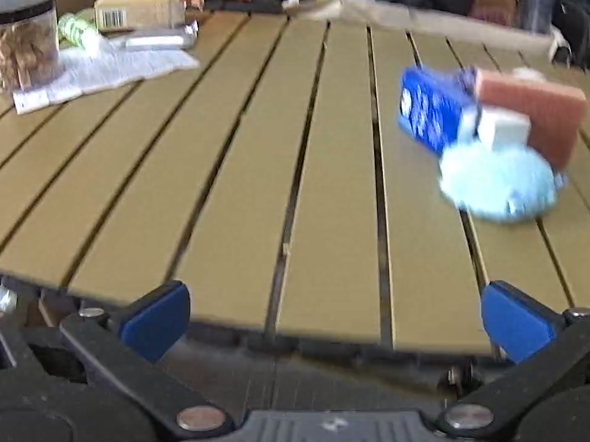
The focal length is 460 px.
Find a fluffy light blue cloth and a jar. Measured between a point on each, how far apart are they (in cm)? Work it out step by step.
Fluffy light blue cloth: pixel (512, 184), depth ≈ 29.5 cm
Jar: pixel (21, 24), depth ≈ 36.5 cm
Gap in the image plane ≈ 46.6 cm
Depth gap = 36.5 − 29.5 = 7.0 cm
Distance = √(gap in the image plane² + depth gap²) = √(46.6² + 7.0²) = 47.1 cm
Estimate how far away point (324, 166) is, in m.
0.349
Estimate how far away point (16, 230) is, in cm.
24.6
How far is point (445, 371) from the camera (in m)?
0.221
